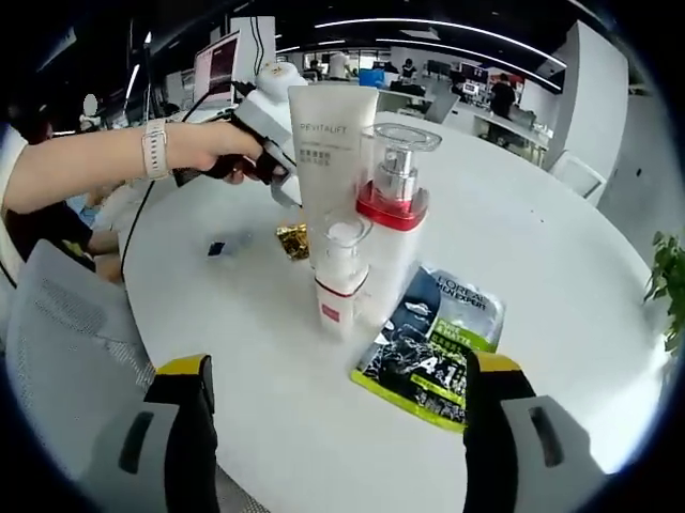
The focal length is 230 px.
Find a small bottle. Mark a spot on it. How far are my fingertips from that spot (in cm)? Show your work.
Where the fingertips would meet: at (358, 349), depth ≈ 12.8 cm
Small bottle: at (340, 273), depth ≈ 12.4 cm
Forward = object depth - fingertip depth = 12.4 - 12.8 = -0.4 cm
Right of the fingertips ≈ -1.1 cm
Down from the fingertips ≈ -4.6 cm
Straight-line distance = √(forward² + right² + down²) = √((-0.4)² + (-1.1)² + (-4.6)²) = 4.7 cm
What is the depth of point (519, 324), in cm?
19.1
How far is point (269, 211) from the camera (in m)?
0.333
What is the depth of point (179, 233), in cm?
30.0
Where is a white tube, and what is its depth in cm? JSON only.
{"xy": [329, 114], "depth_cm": 11.0}
